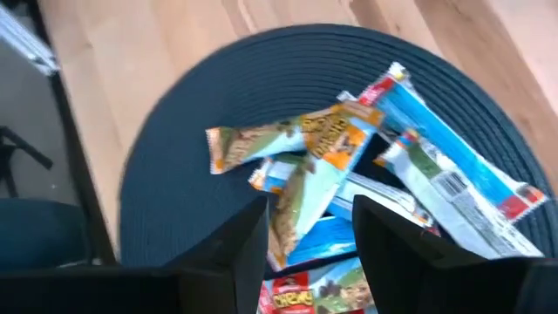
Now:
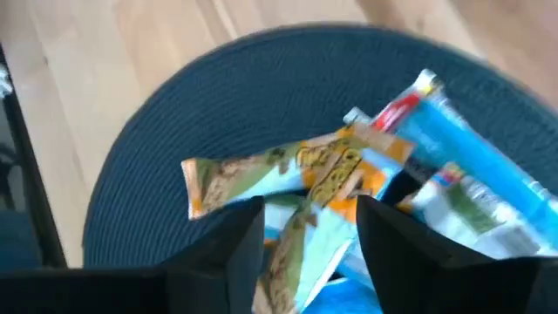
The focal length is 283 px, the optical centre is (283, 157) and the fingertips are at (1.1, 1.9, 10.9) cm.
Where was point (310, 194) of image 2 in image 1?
[310, 150]
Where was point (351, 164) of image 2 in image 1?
[341, 129]
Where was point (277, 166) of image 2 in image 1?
[285, 132]
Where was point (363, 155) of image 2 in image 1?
[349, 122]
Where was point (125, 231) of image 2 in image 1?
[157, 185]
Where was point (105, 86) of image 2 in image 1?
[141, 68]
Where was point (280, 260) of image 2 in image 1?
[286, 199]
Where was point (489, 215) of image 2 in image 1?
[435, 165]
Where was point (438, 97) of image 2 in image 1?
[407, 83]
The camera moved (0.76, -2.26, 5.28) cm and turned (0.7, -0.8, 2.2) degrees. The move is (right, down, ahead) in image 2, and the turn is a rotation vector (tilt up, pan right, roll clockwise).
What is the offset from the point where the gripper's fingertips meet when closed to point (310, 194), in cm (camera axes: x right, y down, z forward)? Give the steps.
Match in image 1: (310, 150)
Lens distortion: small
Corrected for the turn = (310, 150) rotated by (-0.7, 0.8, -2.2) degrees = (314, 152)
Parallax in y = 152 − 194 = -42 px
Pixels from centre = 152 − 157 = -5 px
Depth = (focal length × move down − pixels from centre × move ahead) / parallax = (283 × (-2.26) − (-5) × 5.28) / (-42) = (-639.58 − (-26.4)) / (-42) = -613.18 / (-42) = 14.6 cm
Right of the camera = (x − centre x) × depth / focal length = (310 − 283) × 14.6 / 283 = 1.4 cm
Down from the camera = (y − centre y) × depth / focal length = (194 − 157) × 14.6 / 283 = 1.9 cm
From the fingertips = (right, down, depth) − fingertips = (1.4, 1.9, 14.6) − (1.1, 1.9, 10.9) = (0.3, 0.0, 3.7) cm
Would closing now pinch that exact spot? no
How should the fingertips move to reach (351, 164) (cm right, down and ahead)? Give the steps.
Match in image 1: (341, 129)
Lens distortion: small
Corrected for the turn = (341, 129) rotated by (-0.7, 0.8, -2.2) degrees = (344, 130)
Parallax in y = 130 − 164 = -34 px
Pixels from centre = 130 − 157 = -27 px
Depth = (focal length × move down − pixels from centre × move ahead) / parallax = (283 × (-2.26) − (-27) × 5.28) / (-34) = (-639.58 − (-142.56)) / (-34) = -497.02 / (-34) = 14.6 cm
Right of the camera = (x − centre x) × depth / focal length = (351 − 283) × 14.6 / 283 = 3.5 cm
Down from the camera = (y − centre y) × depth / focal length = (164 − 157) × 14.6 / 283 = 0.4 cm
From the fingertips = (right, down, depth) − fingertips = (3.5, 0.4, 14.6) − (1.1, 1.9, 10.9) = (2.4, -1.5, 3.7) cm
Would closing now pinch that exact spot? no
